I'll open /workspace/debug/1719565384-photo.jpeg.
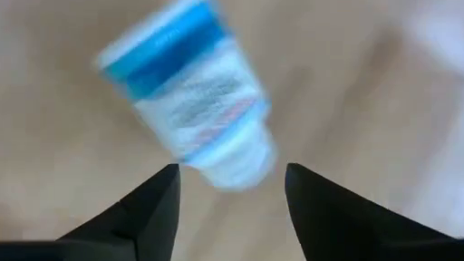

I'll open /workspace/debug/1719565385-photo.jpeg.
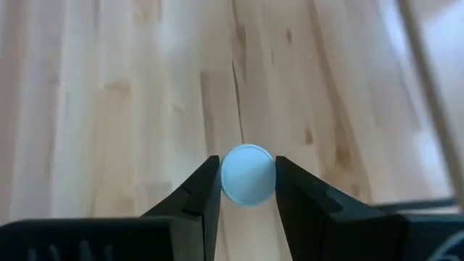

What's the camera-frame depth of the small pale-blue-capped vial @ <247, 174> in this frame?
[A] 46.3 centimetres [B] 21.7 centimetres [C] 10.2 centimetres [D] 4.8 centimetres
C
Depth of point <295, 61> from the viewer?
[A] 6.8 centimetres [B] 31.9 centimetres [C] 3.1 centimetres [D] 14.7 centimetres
B
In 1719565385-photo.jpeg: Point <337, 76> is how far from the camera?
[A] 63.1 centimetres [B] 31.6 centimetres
B
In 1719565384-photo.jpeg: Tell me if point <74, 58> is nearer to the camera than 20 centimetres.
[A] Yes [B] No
A
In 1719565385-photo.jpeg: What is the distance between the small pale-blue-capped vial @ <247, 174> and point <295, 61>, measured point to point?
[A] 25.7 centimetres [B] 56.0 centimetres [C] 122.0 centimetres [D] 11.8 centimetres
A
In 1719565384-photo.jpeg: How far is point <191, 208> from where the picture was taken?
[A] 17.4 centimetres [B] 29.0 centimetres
A
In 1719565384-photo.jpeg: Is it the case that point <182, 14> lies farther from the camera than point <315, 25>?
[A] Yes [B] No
B
